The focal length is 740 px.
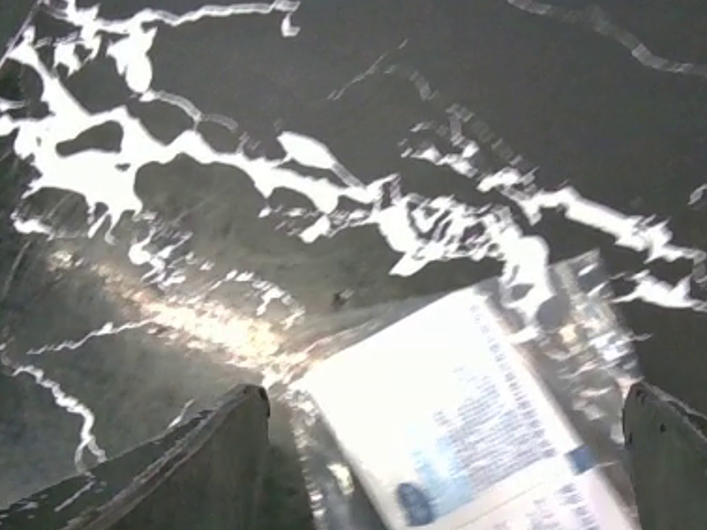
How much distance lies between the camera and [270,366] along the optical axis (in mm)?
186

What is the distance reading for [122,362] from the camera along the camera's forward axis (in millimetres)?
185

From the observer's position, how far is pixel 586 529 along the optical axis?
0.569 ft

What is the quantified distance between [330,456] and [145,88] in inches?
4.37

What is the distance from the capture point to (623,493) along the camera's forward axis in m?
0.18

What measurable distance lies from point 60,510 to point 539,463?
0.12 metres

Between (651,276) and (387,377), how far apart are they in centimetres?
8.0

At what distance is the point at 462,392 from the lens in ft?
0.60

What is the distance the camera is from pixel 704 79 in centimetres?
22.0

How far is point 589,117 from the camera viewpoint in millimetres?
214

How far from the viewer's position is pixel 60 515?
86mm

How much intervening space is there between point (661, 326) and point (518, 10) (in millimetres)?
106

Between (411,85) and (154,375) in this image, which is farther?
(411,85)

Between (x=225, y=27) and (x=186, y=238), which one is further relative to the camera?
(x=225, y=27)

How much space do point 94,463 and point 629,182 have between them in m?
0.16

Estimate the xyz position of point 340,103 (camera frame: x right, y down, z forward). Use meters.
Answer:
(-0.003, -0.045, 0.212)

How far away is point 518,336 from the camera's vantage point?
0.624 ft

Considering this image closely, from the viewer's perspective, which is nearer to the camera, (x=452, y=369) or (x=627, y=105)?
(x=452, y=369)

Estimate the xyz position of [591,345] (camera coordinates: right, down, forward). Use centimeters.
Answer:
(6.4, 2.2, 19.0)

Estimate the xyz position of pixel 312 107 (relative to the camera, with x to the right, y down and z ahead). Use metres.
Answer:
(-0.011, -0.044, 0.211)

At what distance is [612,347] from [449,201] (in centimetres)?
6.0
